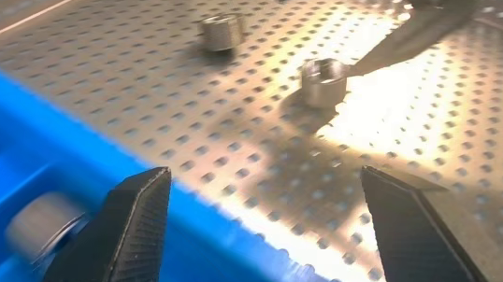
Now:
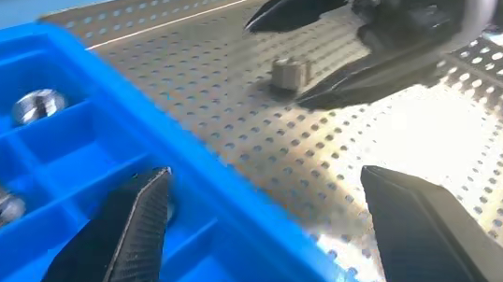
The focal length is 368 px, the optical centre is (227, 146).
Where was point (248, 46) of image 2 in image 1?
[171, 8]
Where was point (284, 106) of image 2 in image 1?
[220, 71]
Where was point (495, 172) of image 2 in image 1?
[453, 103]
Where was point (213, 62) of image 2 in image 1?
[133, 33]
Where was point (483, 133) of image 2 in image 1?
[436, 64]
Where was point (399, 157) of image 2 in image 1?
[353, 106]
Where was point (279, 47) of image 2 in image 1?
[206, 4]
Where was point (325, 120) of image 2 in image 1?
[268, 79]
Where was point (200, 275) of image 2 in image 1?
out of view
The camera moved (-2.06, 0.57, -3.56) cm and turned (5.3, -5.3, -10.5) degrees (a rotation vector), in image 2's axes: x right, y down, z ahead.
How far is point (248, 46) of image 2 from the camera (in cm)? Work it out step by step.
Match in image 1: (171, 8)
Lens distortion: small
Without the rotation = (171, 8) rotated by (-5.3, 5.3, 10.5) degrees = (228, 42)
Disparity in x = 228 − 248 = -20 px
Pixels from centre = 228 − 227 = 1 px
Depth = (focal length × move right − pixels from centre × move ahead) ÷ disparity = (368 × (-2.06) − 1 × (-3.56)) ÷ (-20) = (-758.08 − (-3.56)) ÷ (-20) = -754.52 ÷ (-20) = 37.7 cm
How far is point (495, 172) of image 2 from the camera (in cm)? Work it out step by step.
Match in image 1: (453, 103)
Lens distortion: too large to triangulate
Depth ≈ 30.6 cm
